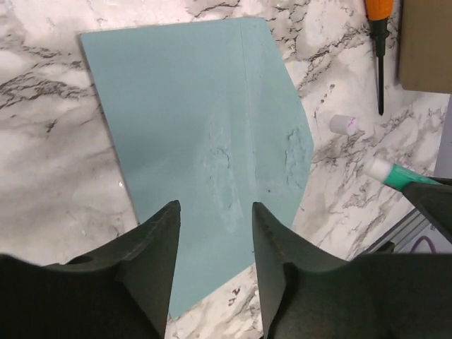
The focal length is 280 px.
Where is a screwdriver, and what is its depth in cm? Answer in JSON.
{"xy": [379, 49], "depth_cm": 30.7}
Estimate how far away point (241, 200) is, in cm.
24.8
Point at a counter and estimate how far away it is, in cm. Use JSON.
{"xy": [42, 176], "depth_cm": 15.2}
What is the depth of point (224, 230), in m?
0.245
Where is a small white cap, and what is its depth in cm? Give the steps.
Pixel: (344, 124)
Endpoints: (329, 123), (358, 126)
Apparent size = sqrt((358 - 329)^2 + (126 - 123)^2) = 29 px
Actual size ≈ 3.0 cm
Depth = focal length * actual size / apparent size = 280 * 3.0 / 29 = 29.0 cm
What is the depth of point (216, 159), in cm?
21.9
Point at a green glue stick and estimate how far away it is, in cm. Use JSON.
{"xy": [392, 171], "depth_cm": 22.2}
